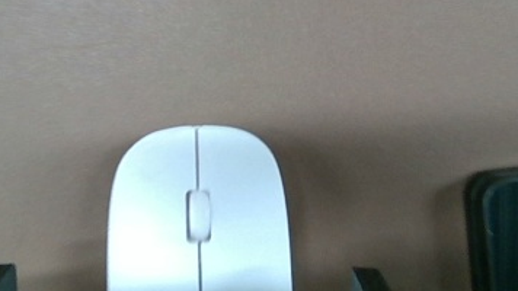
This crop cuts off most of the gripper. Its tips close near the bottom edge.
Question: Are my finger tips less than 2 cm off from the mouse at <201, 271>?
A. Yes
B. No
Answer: A.

